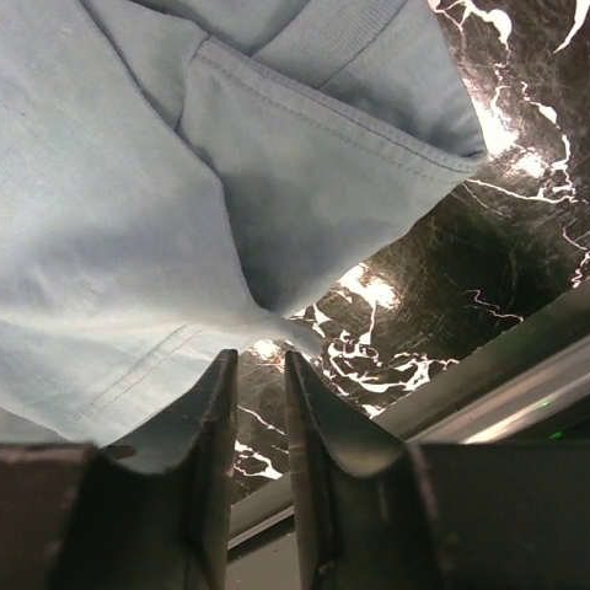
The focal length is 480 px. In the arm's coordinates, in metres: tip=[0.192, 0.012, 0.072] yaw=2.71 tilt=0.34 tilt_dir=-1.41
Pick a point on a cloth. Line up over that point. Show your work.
Cloth: pixel (117, 184)
Spot straight below the gripper: (286, 278)
Gap right in the image ≈ -0.071 m
Gap up in the image ≈ 0.031 m
Image right, in the arm's axes = (cos(yaw), sin(yaw)) = (cos(2.71), sin(2.71)) = (-0.908, 0.418)
Image up, in the arm's axes = (-sin(yaw), cos(yaw)) = (-0.418, -0.908)
Move = gap right × image right + gap up × image up = -0.071 × (-0.908, 0.418) + 0.031 × (-0.418, -0.908) = (0.052, -0.058) m
Goal = tip + move = (0.192, 0.012) + (0.052, -0.058) = (0.244, -0.046) m
Distance to move = √(0.052² + (-0.058)²) = 0.078 m
Lined up already (within 0.02 m)? 0.078 ≥ 0.02, so no
